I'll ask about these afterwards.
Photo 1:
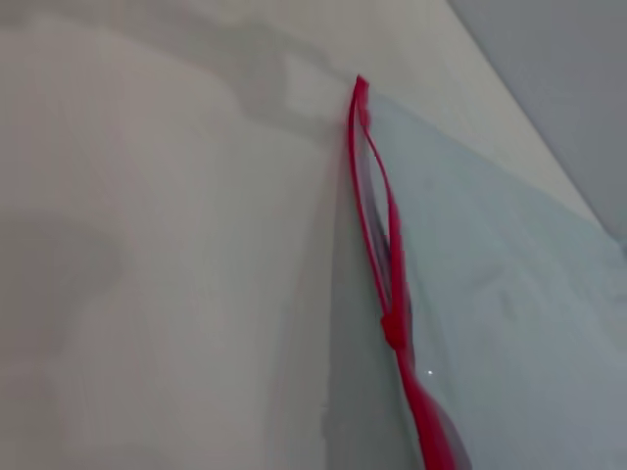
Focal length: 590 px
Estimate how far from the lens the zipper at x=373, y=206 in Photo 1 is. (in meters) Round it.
0.33m
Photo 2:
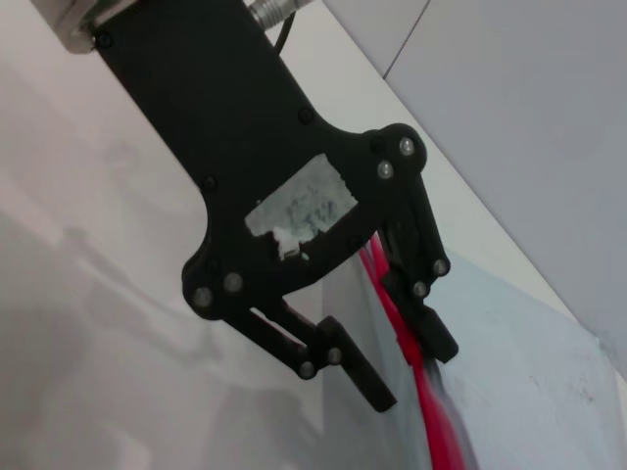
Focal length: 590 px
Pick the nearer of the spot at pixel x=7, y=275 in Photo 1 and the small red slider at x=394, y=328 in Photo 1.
the spot at pixel x=7, y=275 in Photo 1
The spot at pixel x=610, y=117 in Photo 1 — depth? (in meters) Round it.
0.43m
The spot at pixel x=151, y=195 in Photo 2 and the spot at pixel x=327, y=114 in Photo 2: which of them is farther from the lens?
the spot at pixel x=327, y=114 in Photo 2
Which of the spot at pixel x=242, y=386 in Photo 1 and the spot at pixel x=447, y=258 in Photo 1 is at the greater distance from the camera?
the spot at pixel x=447, y=258 in Photo 1
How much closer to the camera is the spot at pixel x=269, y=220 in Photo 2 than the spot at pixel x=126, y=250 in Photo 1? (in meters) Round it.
0.09m
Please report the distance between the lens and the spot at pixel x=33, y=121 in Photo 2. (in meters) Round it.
0.35m
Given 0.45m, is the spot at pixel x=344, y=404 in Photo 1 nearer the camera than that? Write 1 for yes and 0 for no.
1
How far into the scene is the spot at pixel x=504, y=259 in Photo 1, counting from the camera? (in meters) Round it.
0.35m
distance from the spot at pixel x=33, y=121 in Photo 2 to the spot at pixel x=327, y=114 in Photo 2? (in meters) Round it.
0.23m
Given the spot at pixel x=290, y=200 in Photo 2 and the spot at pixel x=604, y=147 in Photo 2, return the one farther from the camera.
the spot at pixel x=604, y=147 in Photo 2
